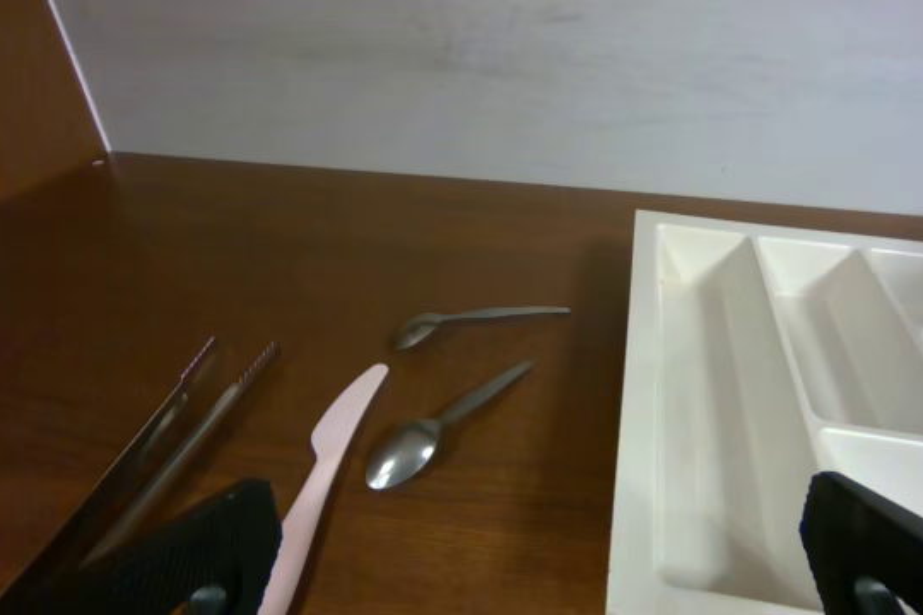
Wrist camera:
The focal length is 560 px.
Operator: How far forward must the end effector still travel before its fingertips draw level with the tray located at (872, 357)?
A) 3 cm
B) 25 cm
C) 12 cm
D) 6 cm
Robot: B
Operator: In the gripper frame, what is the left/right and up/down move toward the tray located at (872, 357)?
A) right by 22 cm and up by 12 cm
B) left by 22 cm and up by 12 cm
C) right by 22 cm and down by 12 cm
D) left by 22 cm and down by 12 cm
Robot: C
